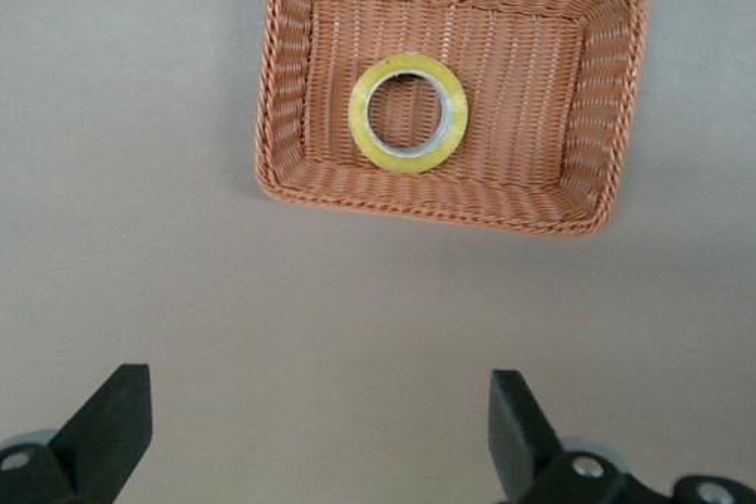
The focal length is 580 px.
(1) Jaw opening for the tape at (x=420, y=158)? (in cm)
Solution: 11.7
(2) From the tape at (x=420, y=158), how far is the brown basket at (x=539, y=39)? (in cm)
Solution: 17.1
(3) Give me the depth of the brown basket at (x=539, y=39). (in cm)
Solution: 58.2
